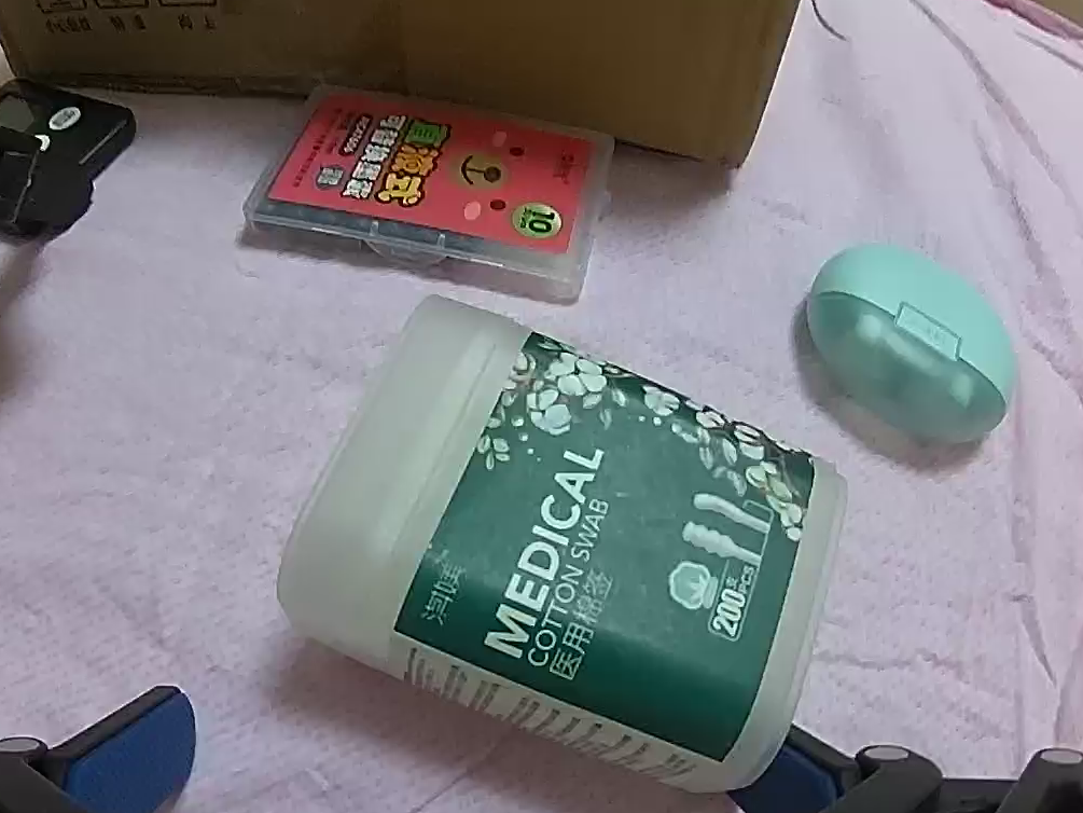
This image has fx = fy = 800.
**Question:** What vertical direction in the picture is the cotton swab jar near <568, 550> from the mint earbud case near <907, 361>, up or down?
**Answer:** Down.

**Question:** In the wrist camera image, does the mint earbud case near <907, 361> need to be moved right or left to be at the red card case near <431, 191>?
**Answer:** Left.

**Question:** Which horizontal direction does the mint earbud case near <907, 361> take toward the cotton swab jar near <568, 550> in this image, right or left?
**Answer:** Left.

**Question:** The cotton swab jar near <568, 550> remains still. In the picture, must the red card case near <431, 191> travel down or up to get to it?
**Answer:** Down.

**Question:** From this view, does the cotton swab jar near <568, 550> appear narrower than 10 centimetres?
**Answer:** Yep.

